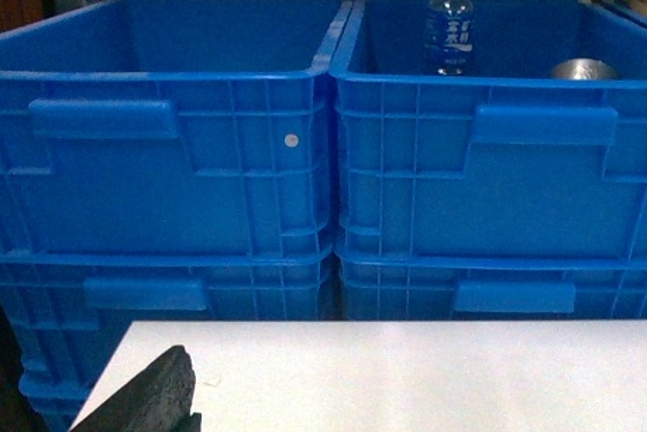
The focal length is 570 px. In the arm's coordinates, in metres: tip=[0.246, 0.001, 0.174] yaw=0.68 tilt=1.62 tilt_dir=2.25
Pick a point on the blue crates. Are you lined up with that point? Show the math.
Blue crates: pixel (347, 170)
Spot straight below the gripper: below the picture
Offset right in the picture ≈ -0.034 m
Offset up in the picture ≈ 0.344 m
Picture right, in the arm's axes = (cos(yaw), sin(yaw)) = (cos(0.68), sin(0.68)) = (0.778, 0.629)
Picture up, in the arm's axes = (-sin(yaw), cos(yaw)) = (-0.629, 0.778)
Move = offset right × picture right + offset up × picture up = -0.034 × (0.778, 0.629) + 0.344 × (-0.629, 0.778) = (-0.243, 0.246) m
Target = tip + move = (0.246, 0.001) + (-0.243, 0.246) = (0.003, 0.247) m
Distance to move = √((-0.243)² + 0.246²) = 0.346 m
Lined up (within 0.02 m)? 0.346 ≥ 0.02, so no
